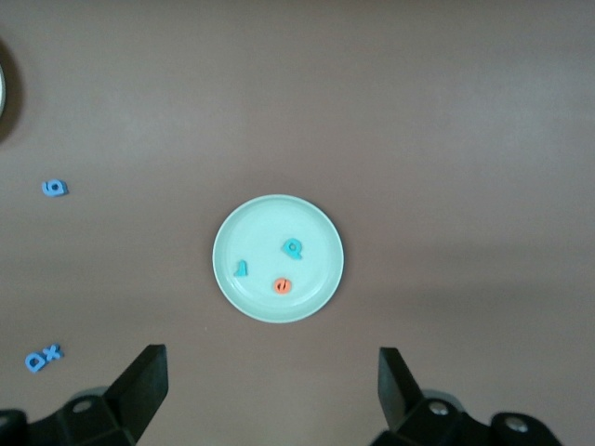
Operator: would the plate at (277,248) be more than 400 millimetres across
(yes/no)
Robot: no
